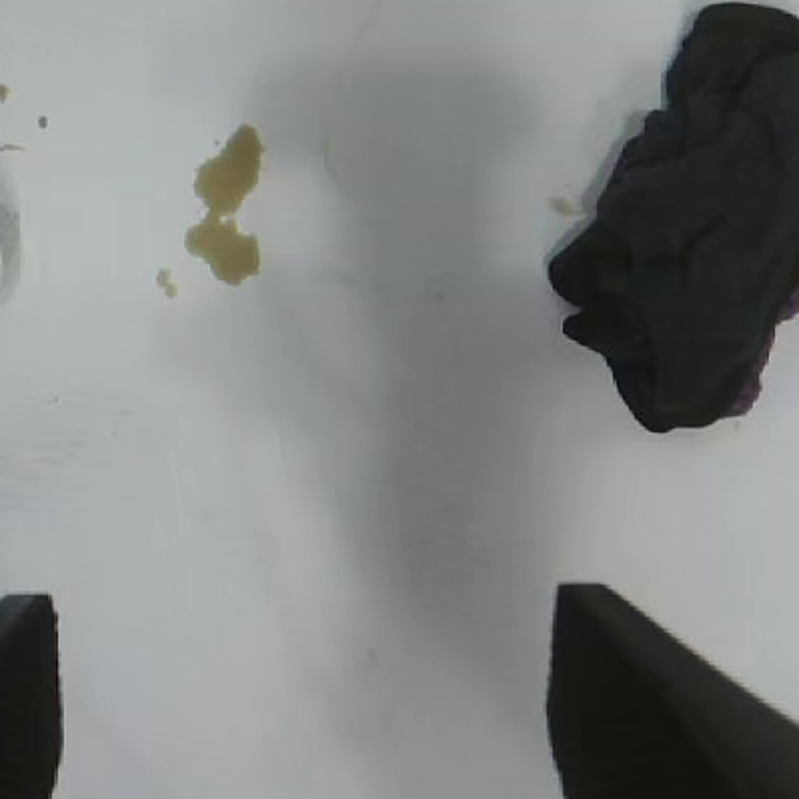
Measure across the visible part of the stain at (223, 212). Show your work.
Physical size ≈ 5.3 cm
Opposite edges: (221, 278), (226, 144)
Size in pixels = √((226 - 221)² + (278 - 144)²) = 134 px
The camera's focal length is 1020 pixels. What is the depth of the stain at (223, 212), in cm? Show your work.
Depth = focal length × physical size / size in pixels = 1020 × 5.3 / 134 = 40.3 cm
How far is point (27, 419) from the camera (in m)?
0.487
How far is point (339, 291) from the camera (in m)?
0.384
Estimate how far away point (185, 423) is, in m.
0.431
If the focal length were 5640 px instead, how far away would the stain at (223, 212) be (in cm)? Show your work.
Depth = focal length × physical size / size in pixels = 5640 × 5.3 / 134 = 223.1 cm
